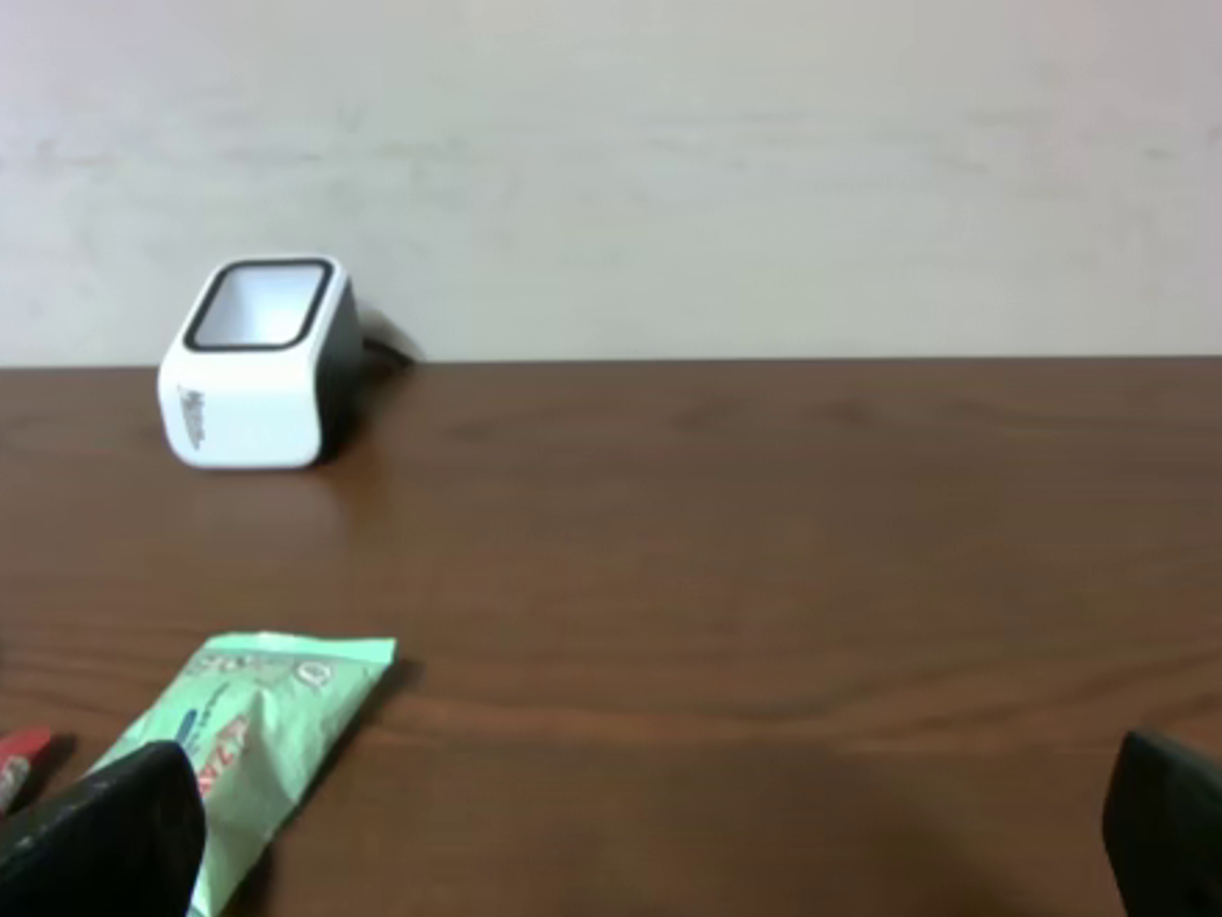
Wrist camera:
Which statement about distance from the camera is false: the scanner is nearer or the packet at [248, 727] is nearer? the scanner is nearer
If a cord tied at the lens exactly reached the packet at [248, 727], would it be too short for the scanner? yes
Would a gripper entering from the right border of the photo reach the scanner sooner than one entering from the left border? no
